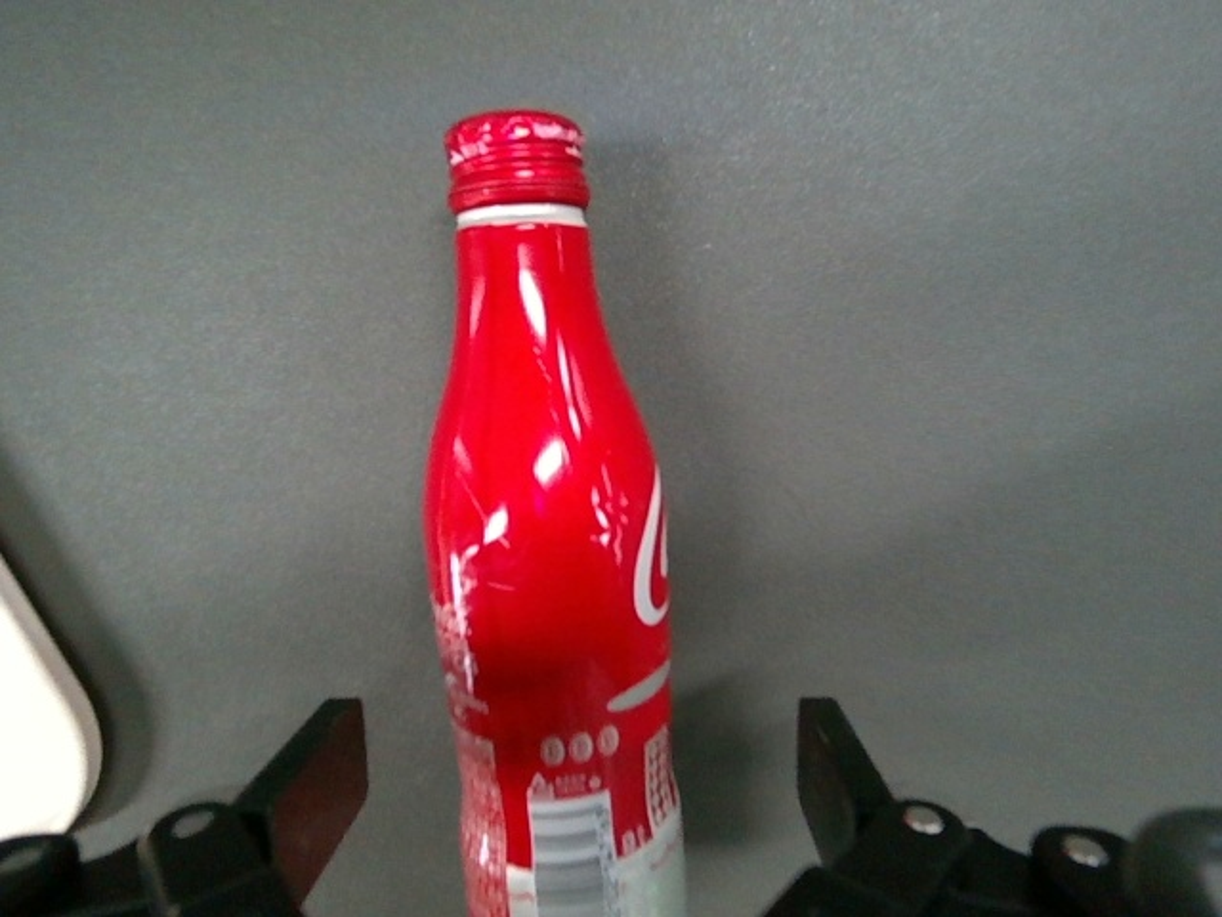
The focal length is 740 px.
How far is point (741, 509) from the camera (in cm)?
18.4
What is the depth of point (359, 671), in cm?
19.4
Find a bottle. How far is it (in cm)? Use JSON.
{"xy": [545, 511], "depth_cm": 13.5}
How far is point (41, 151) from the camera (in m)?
0.175
